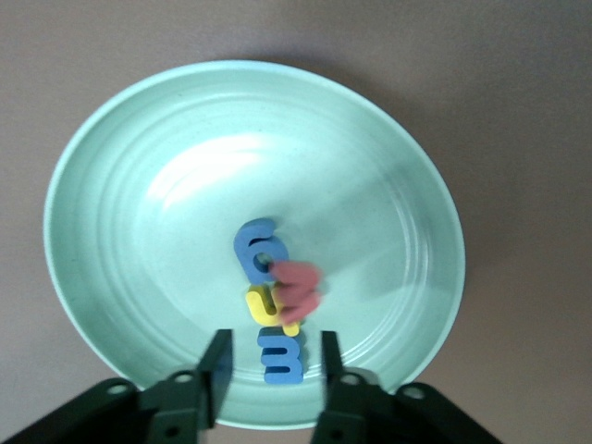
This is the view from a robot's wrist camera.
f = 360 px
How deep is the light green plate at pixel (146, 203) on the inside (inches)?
1.0
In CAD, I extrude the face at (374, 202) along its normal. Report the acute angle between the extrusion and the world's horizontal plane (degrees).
79
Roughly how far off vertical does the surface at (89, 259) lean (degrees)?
43
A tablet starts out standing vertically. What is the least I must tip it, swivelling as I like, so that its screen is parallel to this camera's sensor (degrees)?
66
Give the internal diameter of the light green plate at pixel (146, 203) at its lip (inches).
7.5
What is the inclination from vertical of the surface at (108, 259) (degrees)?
65
